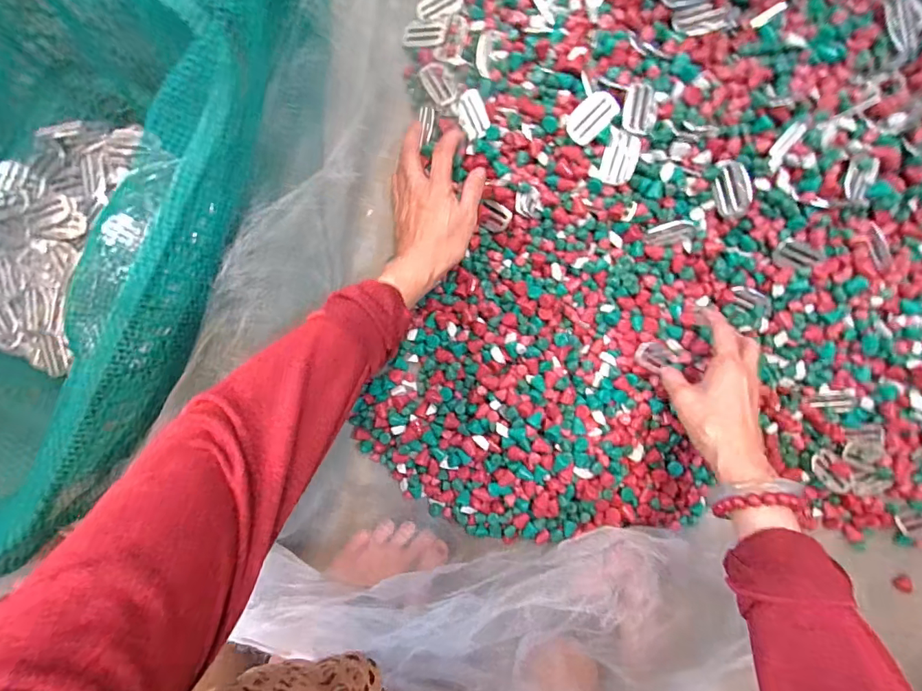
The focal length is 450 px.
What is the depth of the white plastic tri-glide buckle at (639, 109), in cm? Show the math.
Opposite edges: (640, 83), (640, 135)
Physical span ~ 4.6 cm
Span in pixels = 135 - 83 = 52 px
Distance from the camera = focal length * physical span / span in pixels = 450 * 4.6 / 52 = 39.8 cm
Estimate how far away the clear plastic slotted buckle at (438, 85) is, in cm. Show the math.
Opposite edges: (426, 64), (452, 103)
Physical span ~ 4.7 cm
Span in pixels = sqrt((452 - 426)**2 + (103 - 64)**2) = 47 px
Distance from the camera = focal length * physical span / span in pixels = 450 * 4.7 / 47 = 45.0 cm
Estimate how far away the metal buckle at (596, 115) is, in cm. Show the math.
Opposite edges: (570, 137), (613, 96)
Physical span ~ 5.4 cm
Span in pixels = sqrt((613 - 570)**2 + (137 - 96)**2) = 59 px
Distance from the camera = focal length * physical span / span in pixels = 450 * 5.4 / 59 = 41.2 cm
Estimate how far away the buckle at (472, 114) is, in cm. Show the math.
Opposite edges: (466, 90), (480, 138)
Physical span ~ 5.0 cm
Span in pixels = sqrt((480 - 466)**2 + (138 - 90)**2) = 50 px
Distance from the camera = focal length * physical span / span in pixels = 450 * 5.0 / 50 = 45.0 cm
